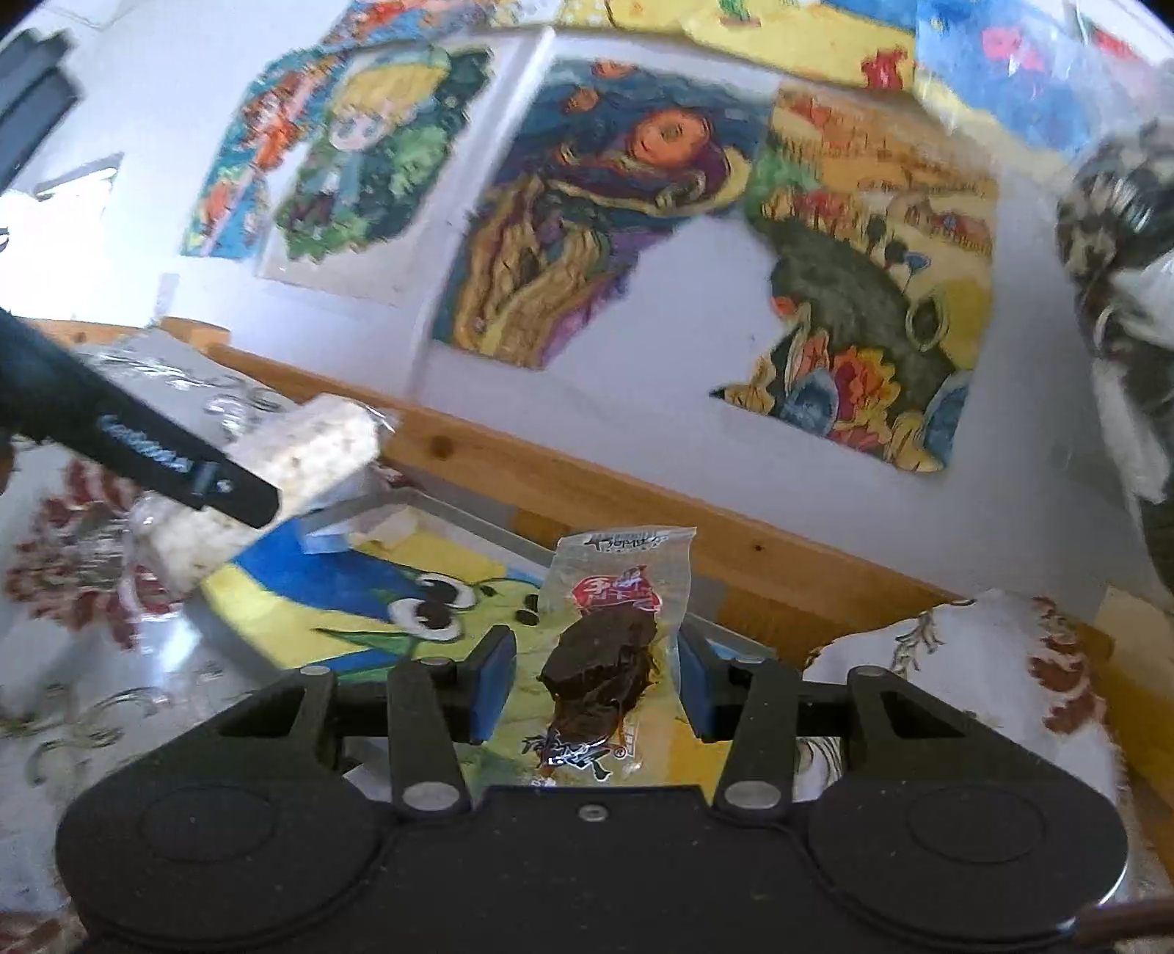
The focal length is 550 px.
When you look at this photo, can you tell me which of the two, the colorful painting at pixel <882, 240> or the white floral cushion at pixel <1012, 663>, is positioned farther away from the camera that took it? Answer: The colorful painting
